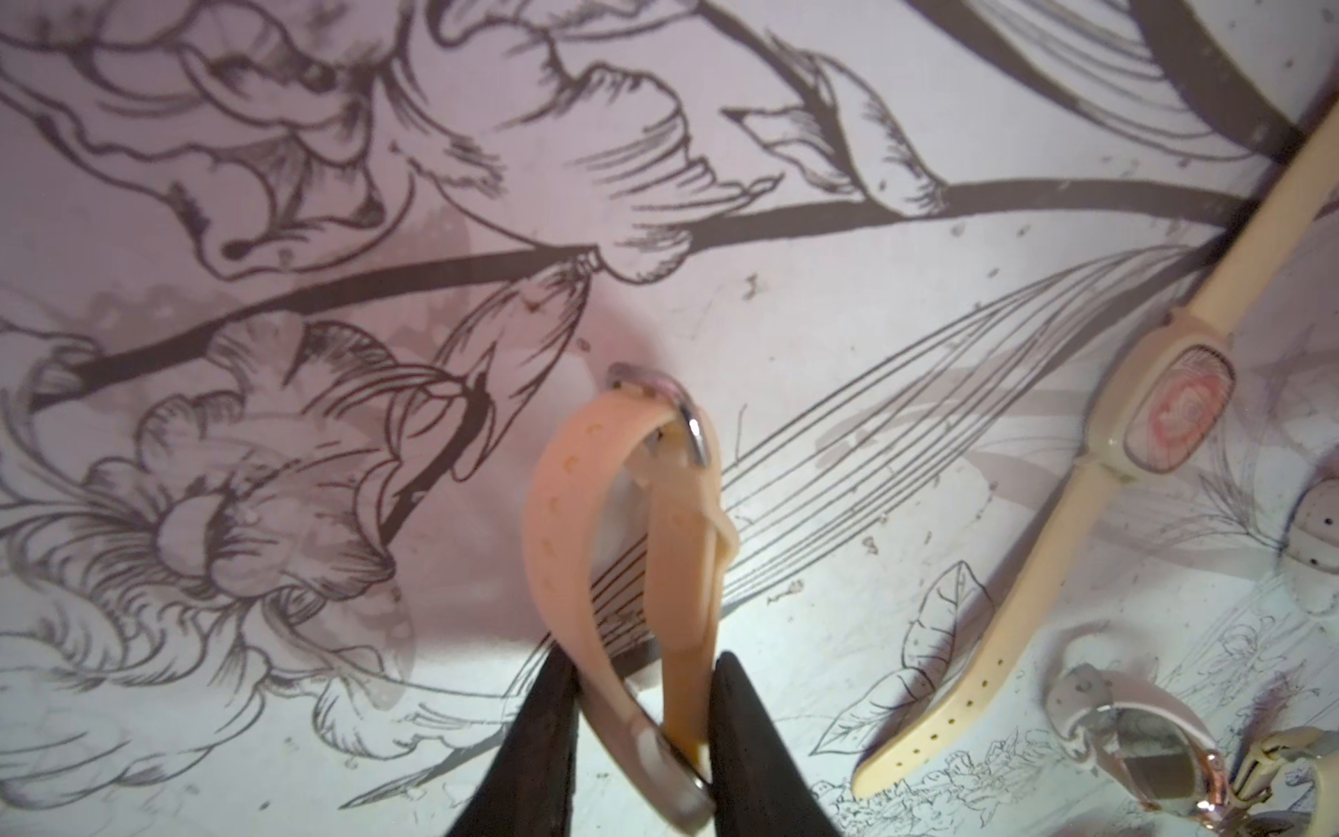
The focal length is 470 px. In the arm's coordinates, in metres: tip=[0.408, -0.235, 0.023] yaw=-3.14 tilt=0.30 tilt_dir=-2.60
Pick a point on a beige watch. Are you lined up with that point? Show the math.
Beige watch: pixel (1160, 405)
Going straight down, the gripper lands at: (647, 675)
Gap right in the image: about 0.124 m
Gap up in the image: about 0.045 m
Image right, in the arm's axes = (cos(yaw), sin(yaw)) = (cos(-3.14), sin(-3.14)) = (-1.000, -0.002)
Image up, in the arm's axes = (-sin(yaw), cos(yaw)) = (0.002, -1.000)
Move = gap right * image right + gap up * image up = 0.124 * (-1.000, -0.002) + 0.045 * (0.002, -1.000) = (-0.124, -0.045) m
Goal = tip + move = (0.408, -0.235) + (-0.124, -0.045) = (0.284, -0.280) m
Length of the move = sqrt((-0.124)^2 + (-0.045)^2) = 0.132 m
Lined up (within 0.02 m)? 0.132 >= 0.02, so no
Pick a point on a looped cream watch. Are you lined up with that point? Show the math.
Looped cream watch: pixel (644, 428)
Going straight down, the gripper lands at: (647, 675)
Gap right in the image: about -0.002 m
Gap up in the image: about 0.052 m
Image right, in the arm's axes = (cos(yaw), sin(yaw)) = (cos(-3.14), sin(-3.14)) = (-1.000, -0.002)
Image up, in the arm's axes = (-sin(yaw), cos(yaw)) = (0.002, -1.000)
Move = gap right * image right + gap up * image up = -0.002 * (-1.000, -0.002) + 0.052 * (0.002, -1.000) = (0.002, -0.052) m
Goal = tip + move = (0.408, -0.235) + (0.002, -0.052) = (0.410, -0.287) m
Length of the move = sqrt(0.002^2 + (-0.052)^2) = 0.052 m
Lined up (within 0.02 m)? 0.052 >= 0.02, so no
